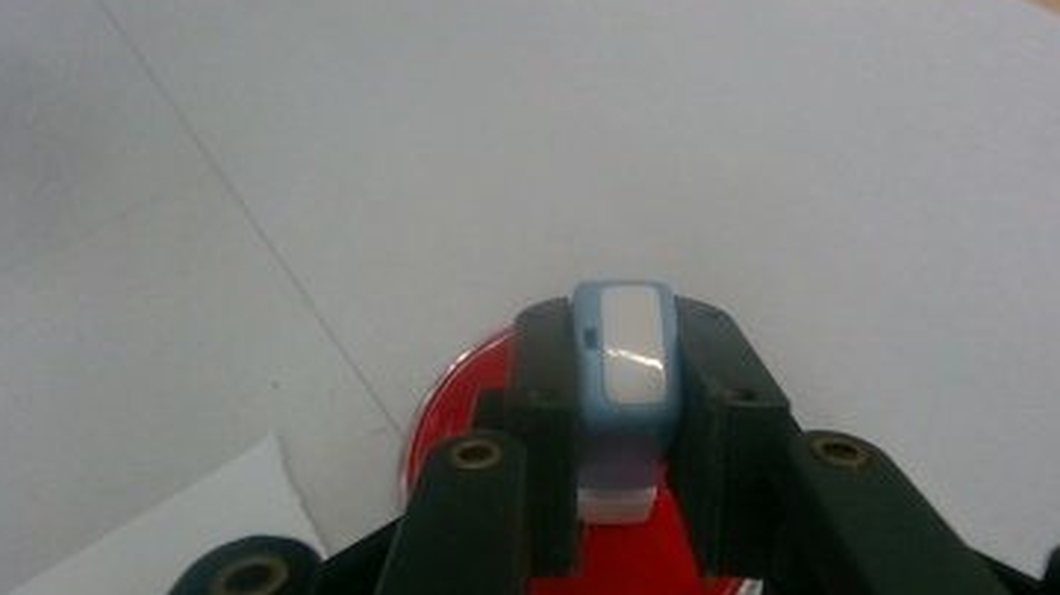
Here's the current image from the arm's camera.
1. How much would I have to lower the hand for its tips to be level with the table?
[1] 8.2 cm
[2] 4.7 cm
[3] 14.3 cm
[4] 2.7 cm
2
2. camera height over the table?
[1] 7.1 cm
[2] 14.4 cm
2
